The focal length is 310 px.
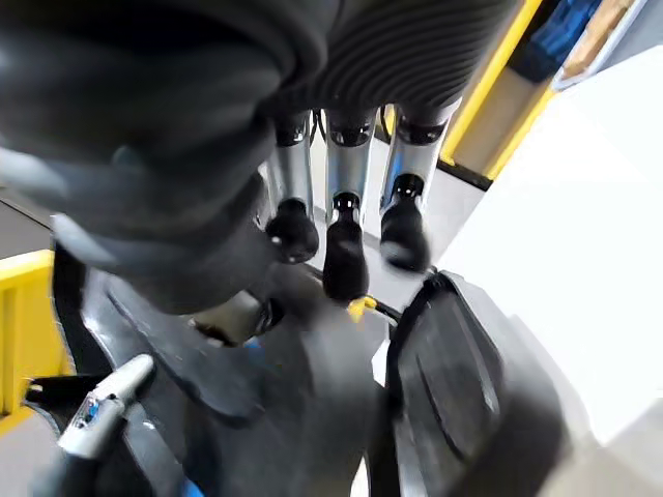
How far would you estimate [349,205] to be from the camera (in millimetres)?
141

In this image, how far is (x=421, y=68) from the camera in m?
0.065

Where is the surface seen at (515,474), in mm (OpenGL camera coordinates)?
(82, -92, -133)

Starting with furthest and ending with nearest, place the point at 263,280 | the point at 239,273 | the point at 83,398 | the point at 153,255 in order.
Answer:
1. the point at 83,398
2. the point at 263,280
3. the point at 239,273
4. the point at 153,255

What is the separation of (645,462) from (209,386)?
0.191m

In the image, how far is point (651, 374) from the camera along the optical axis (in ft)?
0.336

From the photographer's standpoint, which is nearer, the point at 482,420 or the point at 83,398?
the point at 482,420

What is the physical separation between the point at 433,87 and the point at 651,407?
0.128 m

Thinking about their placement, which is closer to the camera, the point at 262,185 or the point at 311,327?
the point at 262,185

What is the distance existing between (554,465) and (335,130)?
166mm

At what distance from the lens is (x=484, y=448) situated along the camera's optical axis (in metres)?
0.147

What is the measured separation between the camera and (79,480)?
158 mm

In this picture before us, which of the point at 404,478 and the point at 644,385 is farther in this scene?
the point at 404,478

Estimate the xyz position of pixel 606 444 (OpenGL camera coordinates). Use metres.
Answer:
(0.107, -0.069, -0.115)

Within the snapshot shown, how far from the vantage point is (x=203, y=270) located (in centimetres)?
7.6

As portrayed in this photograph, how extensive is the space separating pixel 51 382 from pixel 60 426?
1.28 inches

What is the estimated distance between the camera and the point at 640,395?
0.105 m

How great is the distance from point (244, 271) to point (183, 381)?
0.466 feet

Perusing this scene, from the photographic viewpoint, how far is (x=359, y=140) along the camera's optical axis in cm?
12.0

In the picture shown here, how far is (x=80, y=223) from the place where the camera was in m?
0.057

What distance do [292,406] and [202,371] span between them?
0.069 meters

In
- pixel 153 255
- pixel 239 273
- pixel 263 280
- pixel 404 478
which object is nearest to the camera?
pixel 153 255

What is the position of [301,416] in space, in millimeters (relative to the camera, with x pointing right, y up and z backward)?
(-9, -68, -136)
